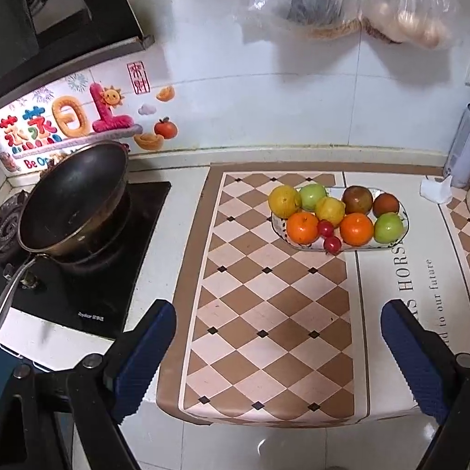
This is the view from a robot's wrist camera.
The black pan seen at [66, 219] is fixed in place; which horizontal direction should the oval plate seen at [278, 223] be shifted to reach it? -> left
Is the yellow fruit seen at [285, 201] broader than 26 mm? (yes/no) -> yes
Taking the black pan seen at [66, 219] as the fixed target, in which direction, right or left, must the yellow fruit seen at [285, 201] travel within the frame? -> left
